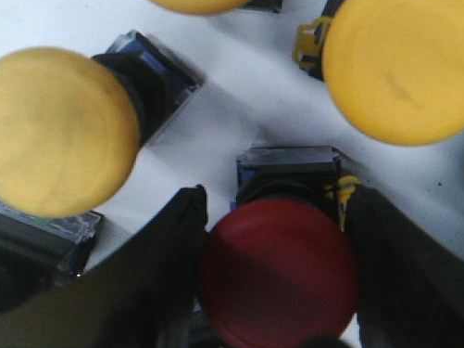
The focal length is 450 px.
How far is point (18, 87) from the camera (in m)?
0.096
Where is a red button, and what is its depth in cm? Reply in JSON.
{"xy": [278, 284], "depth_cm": 10.2}
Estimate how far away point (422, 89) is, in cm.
9.6
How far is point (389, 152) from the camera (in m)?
0.176
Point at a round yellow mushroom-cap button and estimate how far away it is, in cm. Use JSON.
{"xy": [413, 56], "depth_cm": 9.5}
